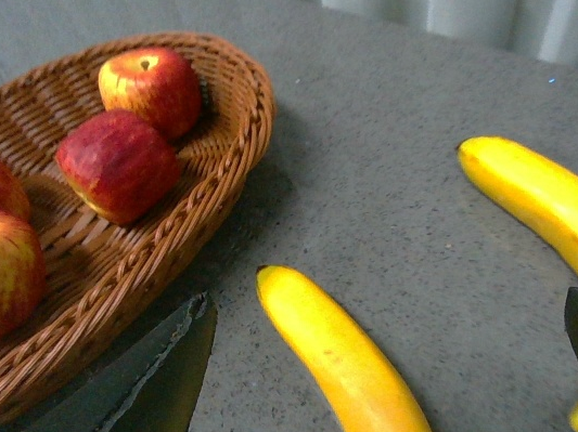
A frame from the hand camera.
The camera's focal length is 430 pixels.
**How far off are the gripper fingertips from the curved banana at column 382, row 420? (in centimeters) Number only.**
10.9

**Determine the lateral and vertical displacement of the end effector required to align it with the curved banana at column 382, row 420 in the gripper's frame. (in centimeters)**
1.0 right, 10.2 down

